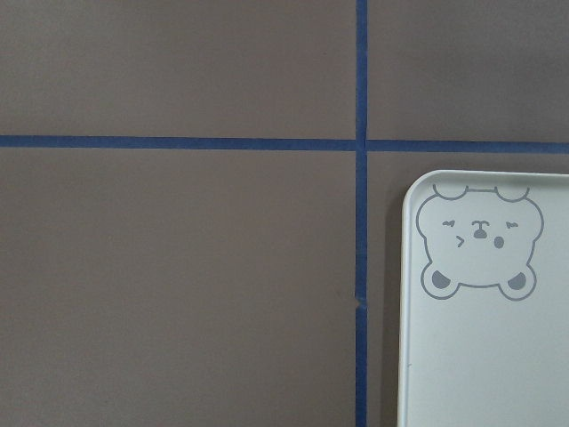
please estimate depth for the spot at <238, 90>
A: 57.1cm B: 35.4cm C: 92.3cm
B
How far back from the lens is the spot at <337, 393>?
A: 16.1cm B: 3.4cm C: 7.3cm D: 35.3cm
D
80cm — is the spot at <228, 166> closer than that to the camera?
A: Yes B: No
A
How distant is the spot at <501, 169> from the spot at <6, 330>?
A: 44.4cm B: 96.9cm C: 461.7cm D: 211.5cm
A
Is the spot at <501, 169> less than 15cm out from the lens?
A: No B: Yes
A
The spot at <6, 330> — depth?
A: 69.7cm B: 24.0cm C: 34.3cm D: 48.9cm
C
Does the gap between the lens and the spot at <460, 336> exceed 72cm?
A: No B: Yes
A
